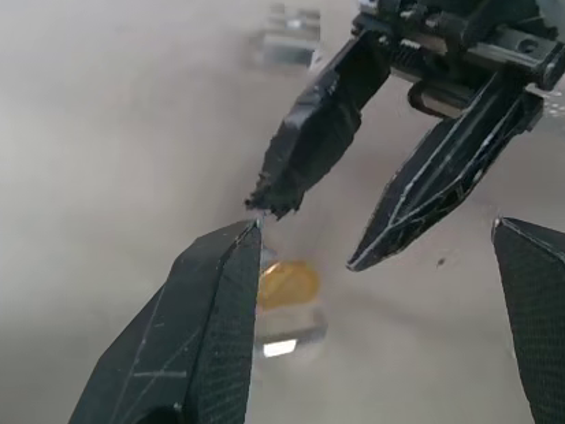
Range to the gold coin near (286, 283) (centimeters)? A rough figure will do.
~20 centimeters
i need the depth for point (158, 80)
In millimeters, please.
~267 millimeters
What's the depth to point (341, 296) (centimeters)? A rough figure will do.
~21 centimeters
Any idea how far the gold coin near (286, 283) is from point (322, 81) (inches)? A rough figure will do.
~3 inches
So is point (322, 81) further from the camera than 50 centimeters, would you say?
nope
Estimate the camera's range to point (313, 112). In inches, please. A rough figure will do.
~7 inches
